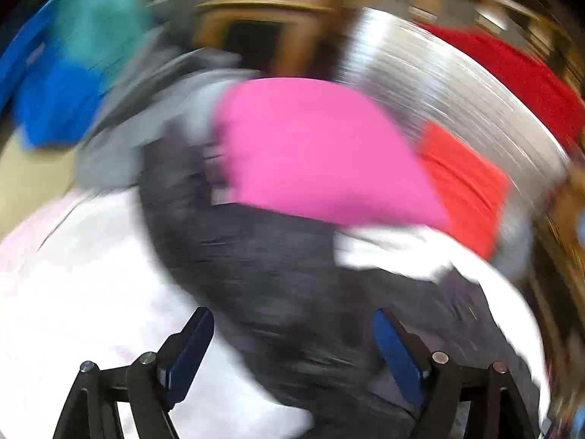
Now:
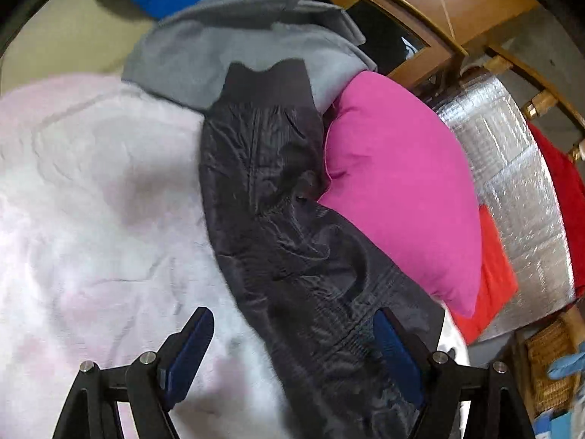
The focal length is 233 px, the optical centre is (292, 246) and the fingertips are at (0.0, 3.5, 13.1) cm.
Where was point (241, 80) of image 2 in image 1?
[147, 152]
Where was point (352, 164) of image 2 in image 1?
[246, 162]
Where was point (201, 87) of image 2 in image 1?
[129, 170]
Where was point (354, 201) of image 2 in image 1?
[260, 189]
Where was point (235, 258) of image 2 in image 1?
[182, 267]
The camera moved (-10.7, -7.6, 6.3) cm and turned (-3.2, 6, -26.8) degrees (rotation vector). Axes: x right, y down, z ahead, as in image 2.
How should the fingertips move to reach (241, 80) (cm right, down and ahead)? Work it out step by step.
Match in image 1: (147, 152)
Lens distortion: too large to triangulate
Depth ≈ 20.1 cm
Right of the camera ≈ -5.5 cm
Down from the camera ≈ -18.0 cm
Offset = (right, down, depth) - fingertips = (-5.5, -18.0, 20.1) - (0.0, 3.5, 13.1) = (-5.5, -21.5, 7.0) cm
Between the fingers? no
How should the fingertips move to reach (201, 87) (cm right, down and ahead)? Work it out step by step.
Match in image 1: (129, 170)
Lens distortion: too large to triangulate
Depth ≈ 18.5 cm
Right of the camera ≈ -9.3 cm
Down from the camera ≈ -16.3 cm
Offset = (right, down, depth) - fingertips = (-9.3, -16.3, 18.5) - (0.0, 3.5, 13.1) = (-9.3, -19.8, 5.4) cm
Between the fingers? no
